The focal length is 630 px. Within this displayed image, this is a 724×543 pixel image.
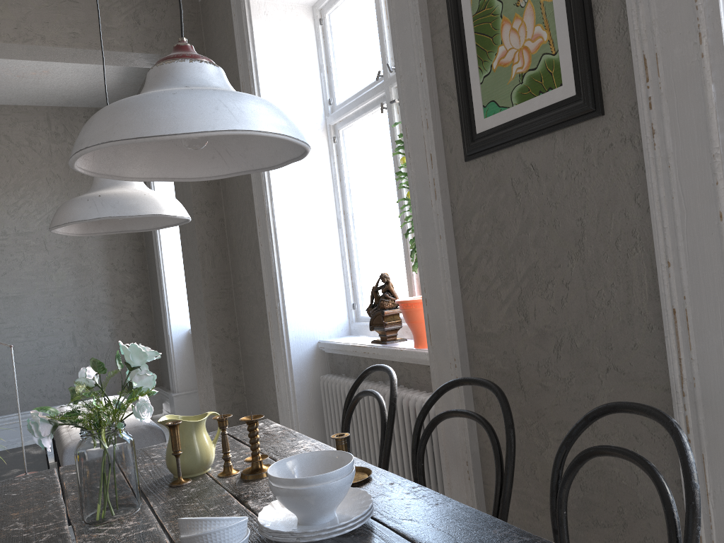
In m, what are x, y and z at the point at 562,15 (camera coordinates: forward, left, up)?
(1.52, -0.42, 0.62)

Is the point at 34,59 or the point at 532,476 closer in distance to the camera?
the point at 532,476

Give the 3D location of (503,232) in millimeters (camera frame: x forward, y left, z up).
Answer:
(1796, -327, 113)

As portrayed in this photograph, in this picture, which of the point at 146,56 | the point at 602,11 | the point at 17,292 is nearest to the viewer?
the point at 602,11

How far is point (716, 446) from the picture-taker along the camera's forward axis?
49.8 inches

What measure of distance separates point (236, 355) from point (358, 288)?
3.75 ft

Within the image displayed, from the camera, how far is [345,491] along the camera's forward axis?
4.11 feet

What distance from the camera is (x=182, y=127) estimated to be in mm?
854

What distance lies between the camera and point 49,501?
66.3 inches

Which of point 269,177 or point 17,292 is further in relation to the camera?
point 17,292

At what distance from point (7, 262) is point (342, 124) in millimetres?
4436

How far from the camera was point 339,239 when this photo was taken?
3.52 m

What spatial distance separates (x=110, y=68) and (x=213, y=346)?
9.94 feet

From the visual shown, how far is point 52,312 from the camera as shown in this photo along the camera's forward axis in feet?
20.6

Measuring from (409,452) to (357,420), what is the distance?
1.77 feet

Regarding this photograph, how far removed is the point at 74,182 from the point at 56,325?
147 centimetres

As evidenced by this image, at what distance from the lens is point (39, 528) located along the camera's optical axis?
148cm

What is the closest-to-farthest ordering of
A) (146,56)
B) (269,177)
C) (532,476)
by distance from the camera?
(532,476)
(269,177)
(146,56)

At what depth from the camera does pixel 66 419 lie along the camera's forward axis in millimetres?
1429

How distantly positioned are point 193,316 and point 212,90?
3.62 metres

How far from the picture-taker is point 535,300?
171 cm

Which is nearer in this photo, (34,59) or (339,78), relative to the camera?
(339,78)

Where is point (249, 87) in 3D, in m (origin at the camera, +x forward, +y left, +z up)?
(3.39, 0.75, 1.00)
